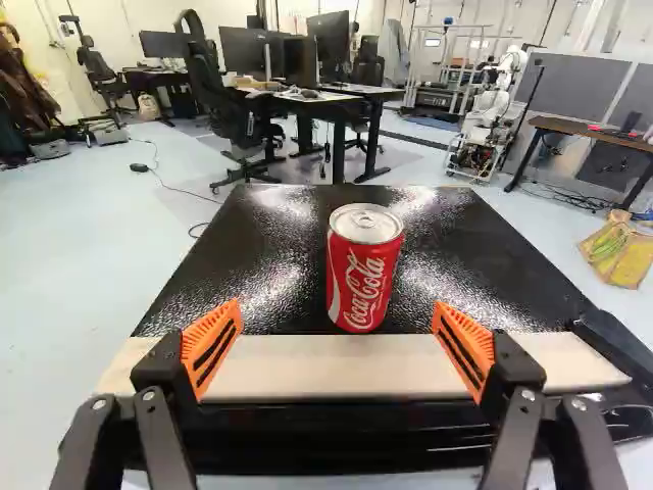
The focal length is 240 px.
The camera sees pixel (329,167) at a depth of 284 cm.
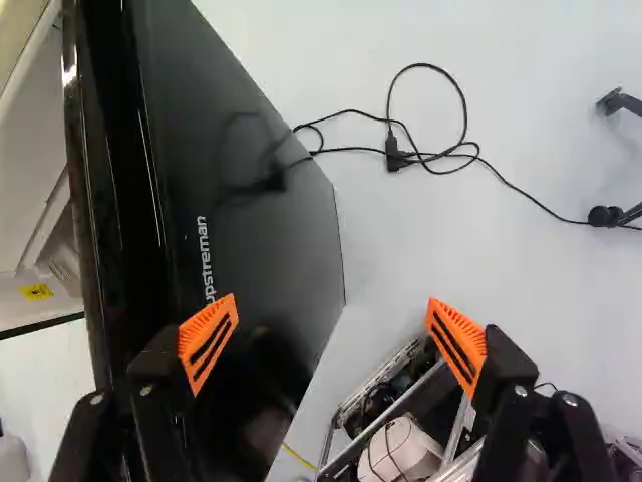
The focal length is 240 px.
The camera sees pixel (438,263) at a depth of 87 cm.
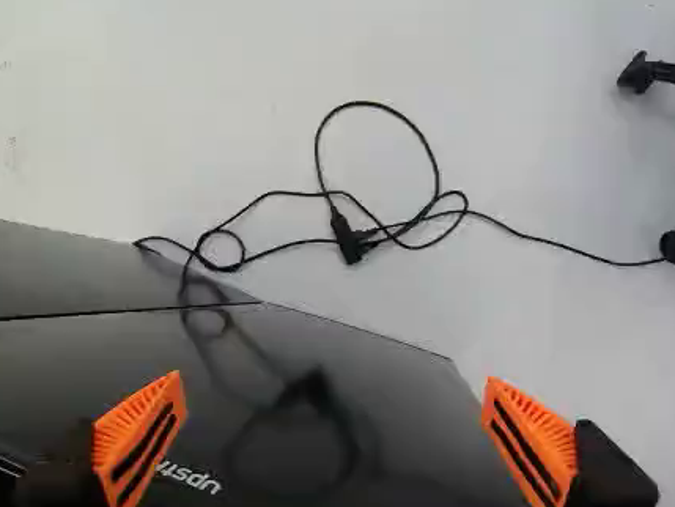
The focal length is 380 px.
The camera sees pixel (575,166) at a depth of 87 cm.
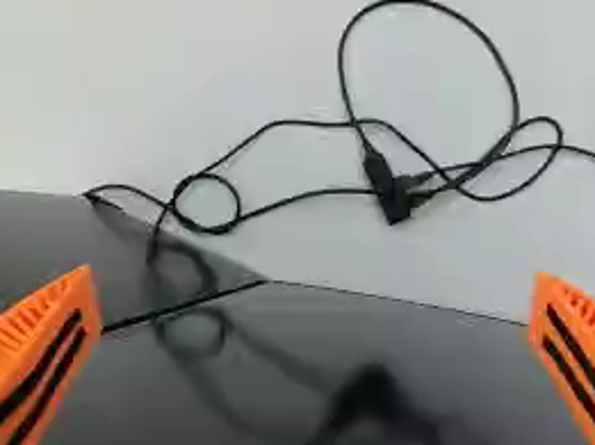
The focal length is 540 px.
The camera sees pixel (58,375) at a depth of 16 cm.
